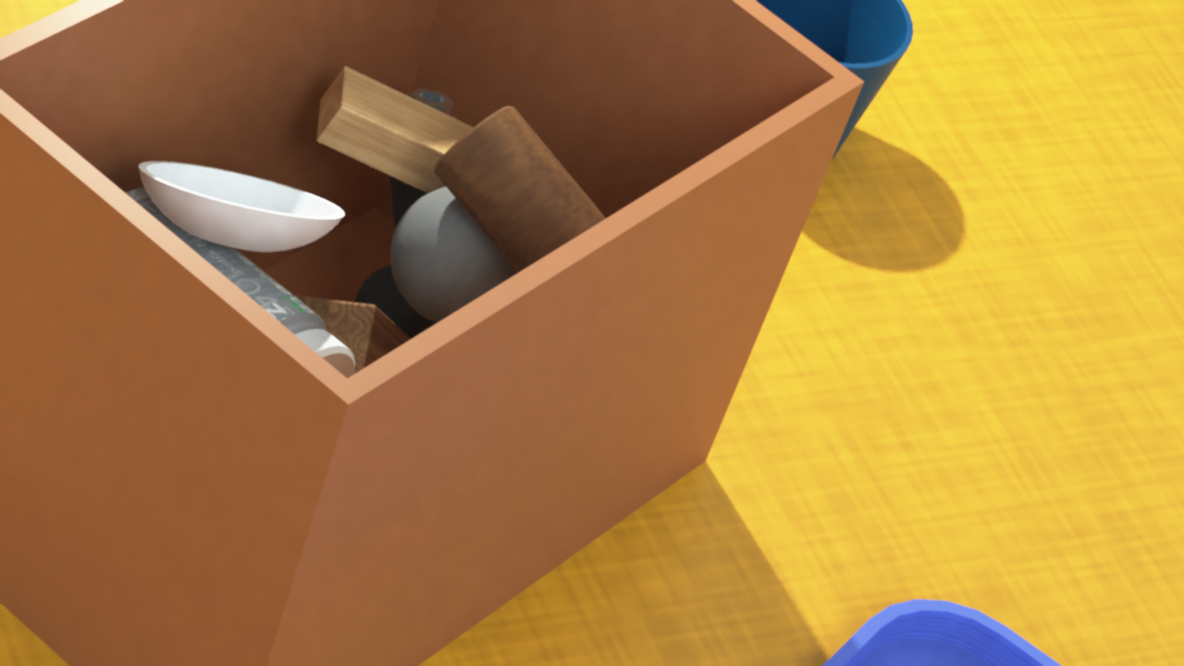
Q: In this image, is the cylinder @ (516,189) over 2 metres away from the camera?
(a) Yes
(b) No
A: b
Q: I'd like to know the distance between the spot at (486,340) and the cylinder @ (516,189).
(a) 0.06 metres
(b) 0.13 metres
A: b
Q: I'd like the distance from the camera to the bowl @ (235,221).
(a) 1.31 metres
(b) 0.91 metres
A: a
